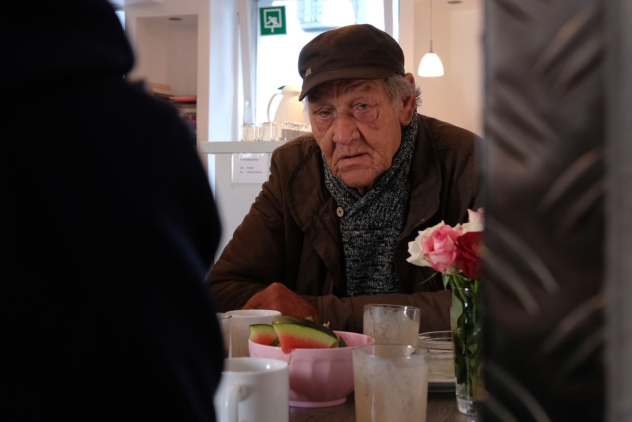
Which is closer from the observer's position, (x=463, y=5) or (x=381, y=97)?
(x=381, y=97)

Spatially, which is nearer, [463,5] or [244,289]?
[244,289]

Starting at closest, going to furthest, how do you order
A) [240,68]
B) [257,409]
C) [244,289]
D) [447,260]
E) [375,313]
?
1. [257,409]
2. [447,260]
3. [375,313]
4. [244,289]
5. [240,68]

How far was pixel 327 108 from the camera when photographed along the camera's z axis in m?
1.84

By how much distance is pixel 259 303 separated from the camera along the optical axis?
1394 mm

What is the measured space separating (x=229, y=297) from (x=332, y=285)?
0.33m

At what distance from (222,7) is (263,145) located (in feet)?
7.51

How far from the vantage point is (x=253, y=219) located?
1873 millimetres

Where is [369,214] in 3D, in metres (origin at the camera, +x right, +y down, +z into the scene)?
(0.16, 0.01, 1.79)

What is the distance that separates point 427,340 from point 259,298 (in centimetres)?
47

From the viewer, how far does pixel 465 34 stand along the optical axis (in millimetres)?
4527

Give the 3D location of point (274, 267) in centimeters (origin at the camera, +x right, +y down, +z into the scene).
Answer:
(-13, 17, 183)

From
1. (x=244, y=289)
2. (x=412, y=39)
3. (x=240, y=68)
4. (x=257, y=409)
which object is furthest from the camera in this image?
(x=240, y=68)

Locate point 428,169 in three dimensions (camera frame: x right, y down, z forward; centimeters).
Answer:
(35, -13, 184)

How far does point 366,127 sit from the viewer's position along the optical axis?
1835 mm

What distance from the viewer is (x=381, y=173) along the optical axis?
1.87 m

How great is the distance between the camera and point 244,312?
108 cm

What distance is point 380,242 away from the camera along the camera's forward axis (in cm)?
179

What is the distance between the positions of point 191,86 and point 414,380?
4896 mm

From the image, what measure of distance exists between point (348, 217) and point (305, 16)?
350 centimetres

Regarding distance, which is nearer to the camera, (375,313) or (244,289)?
(375,313)

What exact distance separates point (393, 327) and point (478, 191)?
0.87 m

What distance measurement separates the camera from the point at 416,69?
4500mm
